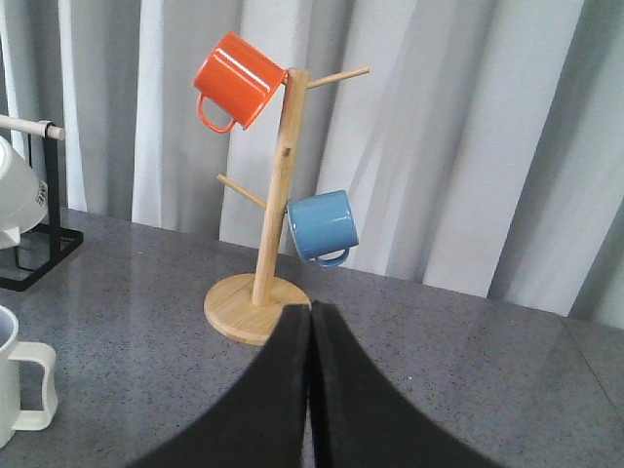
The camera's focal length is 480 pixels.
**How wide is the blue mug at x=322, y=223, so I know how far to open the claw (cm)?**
Close to 6.8 cm.

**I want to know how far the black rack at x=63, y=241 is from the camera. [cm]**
Close to 63.0 cm.

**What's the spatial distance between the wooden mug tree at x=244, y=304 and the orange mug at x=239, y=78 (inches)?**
~10.2 in

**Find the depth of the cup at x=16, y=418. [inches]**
Its depth is about 14.8 in.

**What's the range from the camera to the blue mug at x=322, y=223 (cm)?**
50.9 cm from the camera.

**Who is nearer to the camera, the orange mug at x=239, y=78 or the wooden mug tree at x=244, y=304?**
Going with the orange mug.

